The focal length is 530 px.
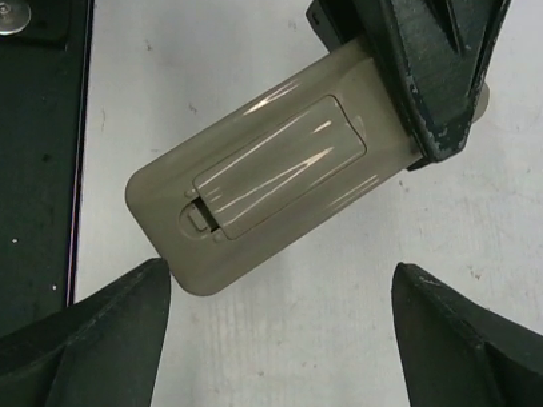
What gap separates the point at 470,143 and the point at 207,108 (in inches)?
7.93

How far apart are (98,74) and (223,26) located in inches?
3.71

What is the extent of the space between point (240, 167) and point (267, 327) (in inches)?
6.88

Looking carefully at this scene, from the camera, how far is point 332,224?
0.351 m

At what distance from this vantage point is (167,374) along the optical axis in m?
0.299

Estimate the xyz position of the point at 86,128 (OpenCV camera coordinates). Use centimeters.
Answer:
(-11.5, -4.6, 32.9)

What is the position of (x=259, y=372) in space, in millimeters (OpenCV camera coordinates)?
(-7, 101, 312)

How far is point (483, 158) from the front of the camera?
399mm

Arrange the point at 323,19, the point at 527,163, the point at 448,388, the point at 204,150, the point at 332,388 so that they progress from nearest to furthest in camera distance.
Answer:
the point at 448,388 < the point at 204,150 < the point at 323,19 < the point at 332,388 < the point at 527,163

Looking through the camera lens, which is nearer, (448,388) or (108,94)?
(448,388)

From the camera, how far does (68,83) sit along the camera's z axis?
0.334 meters

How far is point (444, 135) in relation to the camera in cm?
17.2

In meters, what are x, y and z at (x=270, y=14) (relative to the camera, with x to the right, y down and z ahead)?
(-0.001, -0.139, 0.387)

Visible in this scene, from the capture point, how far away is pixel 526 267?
1.248 ft

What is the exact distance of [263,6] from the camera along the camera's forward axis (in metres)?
0.388

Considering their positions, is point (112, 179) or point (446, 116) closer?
point (446, 116)

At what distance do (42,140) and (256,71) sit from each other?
0.485ft

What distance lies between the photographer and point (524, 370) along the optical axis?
0.073m

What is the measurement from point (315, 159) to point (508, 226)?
0.271 metres

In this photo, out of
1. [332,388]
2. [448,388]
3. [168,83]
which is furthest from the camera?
[168,83]

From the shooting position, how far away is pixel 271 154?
171 mm

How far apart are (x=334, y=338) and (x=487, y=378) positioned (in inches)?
10.10

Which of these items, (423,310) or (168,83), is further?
(168,83)
